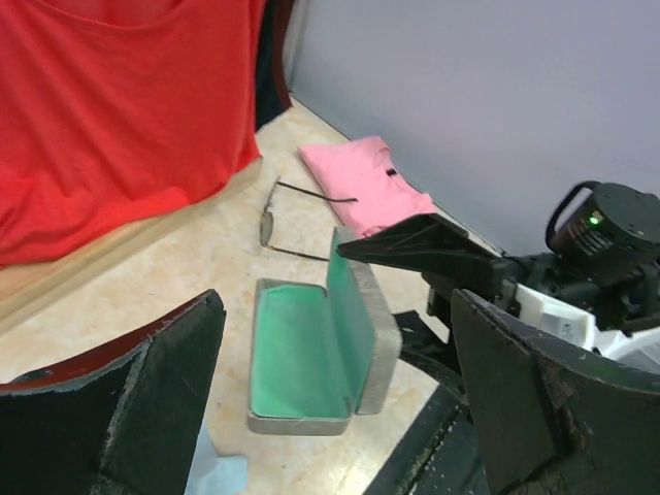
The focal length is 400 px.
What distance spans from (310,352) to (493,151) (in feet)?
2.002

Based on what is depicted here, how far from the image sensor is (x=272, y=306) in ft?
1.127

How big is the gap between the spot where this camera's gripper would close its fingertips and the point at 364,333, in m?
0.108

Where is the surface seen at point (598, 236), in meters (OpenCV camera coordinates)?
(0.179, -0.008, 0.271)

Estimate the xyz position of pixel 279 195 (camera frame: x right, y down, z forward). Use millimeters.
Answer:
(-97, -93, 710)

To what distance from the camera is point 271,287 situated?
36.5 cm

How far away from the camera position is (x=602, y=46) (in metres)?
0.581

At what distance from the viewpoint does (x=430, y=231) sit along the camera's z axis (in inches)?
12.14

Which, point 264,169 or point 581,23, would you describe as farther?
point 264,169

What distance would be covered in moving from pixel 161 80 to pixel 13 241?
0.840 feet

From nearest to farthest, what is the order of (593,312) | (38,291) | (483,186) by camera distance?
(593,312) → (38,291) → (483,186)

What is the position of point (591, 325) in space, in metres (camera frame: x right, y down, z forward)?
(0.149, 0.045, 0.232)

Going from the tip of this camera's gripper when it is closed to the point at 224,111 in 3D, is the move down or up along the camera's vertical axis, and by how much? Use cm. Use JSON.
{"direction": "up", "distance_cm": 18.2}

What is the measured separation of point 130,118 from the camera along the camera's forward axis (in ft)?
1.575

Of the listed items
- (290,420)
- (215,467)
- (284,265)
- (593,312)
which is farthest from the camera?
(284,265)

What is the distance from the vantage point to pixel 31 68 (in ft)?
1.366

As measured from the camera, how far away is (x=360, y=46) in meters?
0.830

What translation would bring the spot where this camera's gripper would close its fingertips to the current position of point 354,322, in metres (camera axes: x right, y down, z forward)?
(0.012, 0.031, 0.125)

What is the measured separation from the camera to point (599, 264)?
0.280 meters

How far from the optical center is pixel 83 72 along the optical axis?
43.4 cm

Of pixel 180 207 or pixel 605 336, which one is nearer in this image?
pixel 605 336

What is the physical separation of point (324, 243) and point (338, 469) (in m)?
0.336

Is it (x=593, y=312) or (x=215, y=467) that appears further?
(x=215, y=467)

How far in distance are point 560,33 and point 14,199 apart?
777 millimetres

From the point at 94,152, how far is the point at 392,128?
584 mm

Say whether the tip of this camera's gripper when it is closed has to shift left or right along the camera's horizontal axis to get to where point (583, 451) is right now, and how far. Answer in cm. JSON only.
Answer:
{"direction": "right", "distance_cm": 4.2}

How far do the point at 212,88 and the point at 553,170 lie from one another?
583 mm
